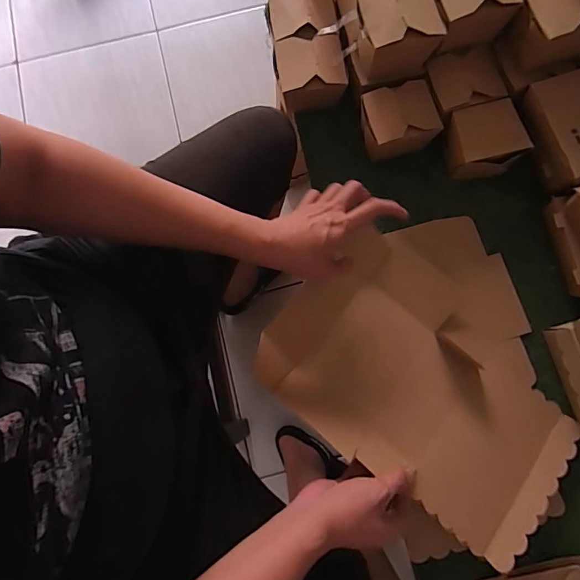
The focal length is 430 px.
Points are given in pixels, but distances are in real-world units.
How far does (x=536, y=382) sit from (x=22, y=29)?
5.035 feet

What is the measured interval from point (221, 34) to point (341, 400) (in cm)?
110.9

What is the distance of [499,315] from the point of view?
63.7 cm

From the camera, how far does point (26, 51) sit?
1.196 m

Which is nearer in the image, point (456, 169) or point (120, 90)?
point (456, 169)

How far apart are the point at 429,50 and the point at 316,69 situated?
15.6cm

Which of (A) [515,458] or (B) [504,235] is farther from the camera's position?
(B) [504,235]

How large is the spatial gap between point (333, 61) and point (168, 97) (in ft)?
2.839

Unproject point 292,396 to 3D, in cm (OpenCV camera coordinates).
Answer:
(0.4, 13.6, 59.0)

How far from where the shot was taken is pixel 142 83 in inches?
49.59

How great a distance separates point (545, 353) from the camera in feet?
2.074

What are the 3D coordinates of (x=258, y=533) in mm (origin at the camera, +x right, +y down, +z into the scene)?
(-30, 238, 461)

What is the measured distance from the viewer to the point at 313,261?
1.648 ft

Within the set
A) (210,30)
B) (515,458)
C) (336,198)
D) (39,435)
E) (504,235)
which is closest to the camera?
(39,435)

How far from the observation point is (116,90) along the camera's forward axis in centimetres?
126.8

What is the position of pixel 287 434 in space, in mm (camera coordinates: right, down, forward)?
(-5, 307, 986)

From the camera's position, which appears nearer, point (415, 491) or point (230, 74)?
point (415, 491)

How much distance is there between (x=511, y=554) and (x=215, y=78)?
50.43 inches

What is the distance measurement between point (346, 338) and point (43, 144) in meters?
0.433

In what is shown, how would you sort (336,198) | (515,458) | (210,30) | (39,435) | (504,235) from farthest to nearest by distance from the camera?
(210,30) → (504,235) → (515,458) → (336,198) → (39,435)

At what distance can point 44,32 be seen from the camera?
119.4 cm

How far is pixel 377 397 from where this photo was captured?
607 millimetres

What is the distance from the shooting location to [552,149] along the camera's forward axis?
580 millimetres
